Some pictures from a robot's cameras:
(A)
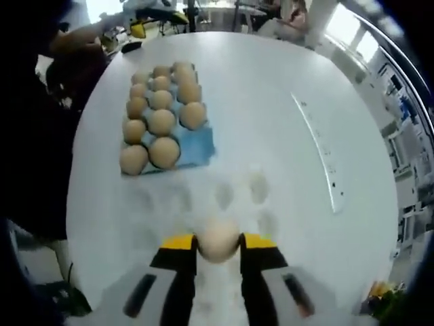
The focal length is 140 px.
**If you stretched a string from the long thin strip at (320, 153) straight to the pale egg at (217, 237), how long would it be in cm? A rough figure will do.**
26 cm

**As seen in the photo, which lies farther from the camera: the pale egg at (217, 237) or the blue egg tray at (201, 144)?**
The blue egg tray

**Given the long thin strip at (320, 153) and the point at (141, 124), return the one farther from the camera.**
The long thin strip at (320, 153)

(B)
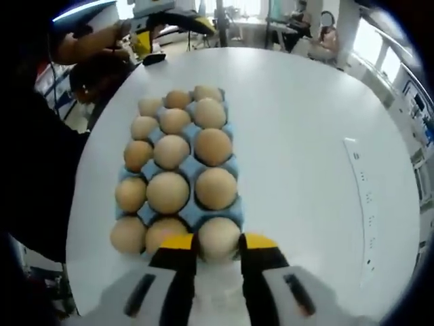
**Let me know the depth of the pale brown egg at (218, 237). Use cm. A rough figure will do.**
10 cm

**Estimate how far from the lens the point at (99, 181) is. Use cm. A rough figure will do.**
18 cm

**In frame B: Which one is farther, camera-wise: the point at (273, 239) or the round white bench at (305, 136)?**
The round white bench at (305, 136)

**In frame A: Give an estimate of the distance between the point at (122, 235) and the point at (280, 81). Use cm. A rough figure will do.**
47 cm

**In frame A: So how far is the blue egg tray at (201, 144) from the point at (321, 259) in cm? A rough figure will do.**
29 cm

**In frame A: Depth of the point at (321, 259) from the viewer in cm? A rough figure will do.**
17 cm

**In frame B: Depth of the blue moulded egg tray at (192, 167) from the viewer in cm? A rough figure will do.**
14 cm

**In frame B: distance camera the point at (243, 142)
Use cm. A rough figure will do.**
19 cm

